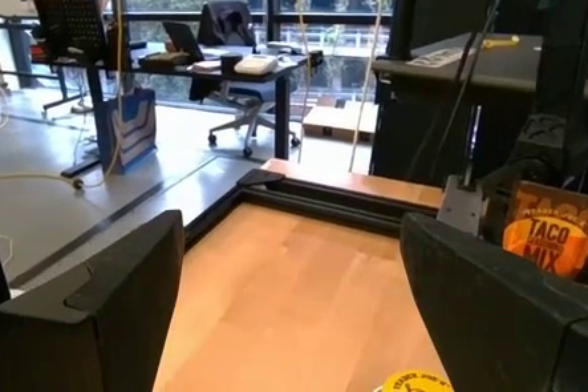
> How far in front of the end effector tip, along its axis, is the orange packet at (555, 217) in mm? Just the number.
291
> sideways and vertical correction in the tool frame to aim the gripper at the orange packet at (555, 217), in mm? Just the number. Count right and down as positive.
(+307, +150)
